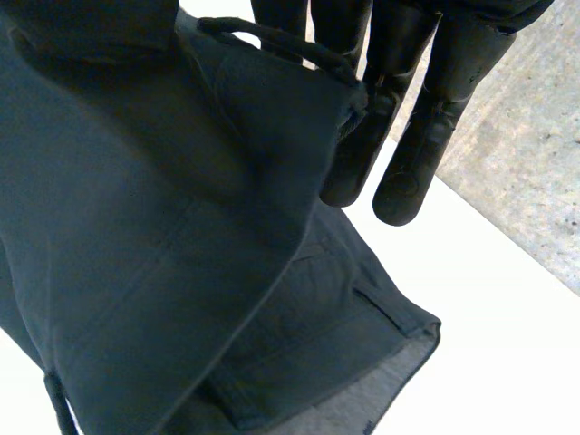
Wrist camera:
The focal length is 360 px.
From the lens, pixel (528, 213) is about 56.2cm away.
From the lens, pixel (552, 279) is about 53.0cm away.
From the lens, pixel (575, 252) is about 52.9cm away.
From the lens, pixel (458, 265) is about 41.6cm away.
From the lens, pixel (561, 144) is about 52.2cm away.
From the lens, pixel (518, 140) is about 55.8cm away.
